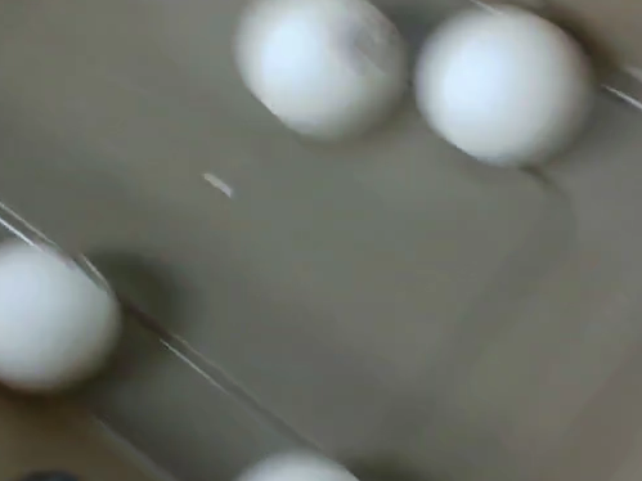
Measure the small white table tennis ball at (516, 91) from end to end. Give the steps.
True span ≈ 4.7 cm
Endpoints: (427, 43), (579, 126)
Apparent span = √((579 - 427)² + (126 - 43)²) = 173 px
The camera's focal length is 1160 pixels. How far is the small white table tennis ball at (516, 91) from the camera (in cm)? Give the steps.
Depth = focal length × true span / apparent span = 1160 × 4.7 / 173 = 31.5 cm
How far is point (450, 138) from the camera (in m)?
0.312
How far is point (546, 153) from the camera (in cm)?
31.8
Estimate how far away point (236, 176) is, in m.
0.341
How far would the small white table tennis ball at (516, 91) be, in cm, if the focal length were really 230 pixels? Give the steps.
Depth = focal length × true span / apparent span = 230 × 4.7 / 173 = 6.2 cm
